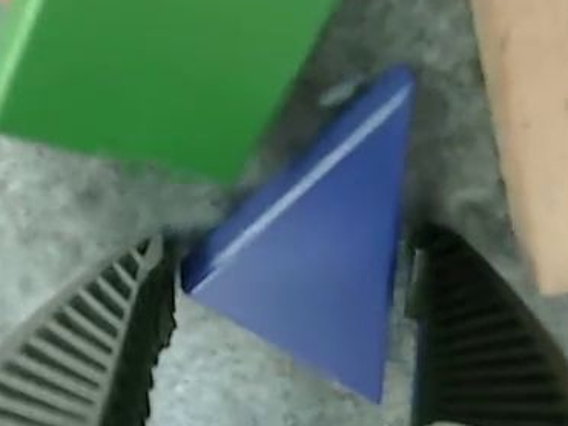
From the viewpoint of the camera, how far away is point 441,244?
0.117 metres

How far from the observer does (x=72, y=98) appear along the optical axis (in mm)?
75

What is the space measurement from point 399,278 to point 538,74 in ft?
0.168

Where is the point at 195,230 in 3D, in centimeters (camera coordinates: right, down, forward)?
(-1.4, 0.3, 11.3)

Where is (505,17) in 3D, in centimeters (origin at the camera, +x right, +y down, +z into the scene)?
(2.6, -2.3, 8.4)

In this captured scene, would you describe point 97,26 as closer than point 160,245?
Yes

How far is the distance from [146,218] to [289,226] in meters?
0.023

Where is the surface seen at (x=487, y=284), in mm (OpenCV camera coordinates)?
(30, 10, 108)

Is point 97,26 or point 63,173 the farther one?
point 63,173

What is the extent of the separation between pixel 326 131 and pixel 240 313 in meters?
0.033

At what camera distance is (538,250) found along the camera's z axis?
0.362 feet

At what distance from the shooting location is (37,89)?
0.238ft

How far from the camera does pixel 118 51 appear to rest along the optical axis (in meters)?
0.074

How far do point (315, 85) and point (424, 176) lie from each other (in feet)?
0.084

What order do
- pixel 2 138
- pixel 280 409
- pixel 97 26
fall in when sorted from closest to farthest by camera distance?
pixel 97 26 < pixel 2 138 < pixel 280 409

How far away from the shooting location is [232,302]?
113 millimetres

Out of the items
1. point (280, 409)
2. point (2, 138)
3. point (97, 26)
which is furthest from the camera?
point (280, 409)

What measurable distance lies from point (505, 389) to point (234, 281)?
0.042 m

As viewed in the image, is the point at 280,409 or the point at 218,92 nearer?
the point at 218,92

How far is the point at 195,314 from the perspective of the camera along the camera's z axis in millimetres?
124

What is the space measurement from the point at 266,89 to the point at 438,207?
4.6 cm

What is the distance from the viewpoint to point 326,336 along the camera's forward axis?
0.119 metres

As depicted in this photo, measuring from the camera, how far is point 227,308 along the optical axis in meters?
0.113
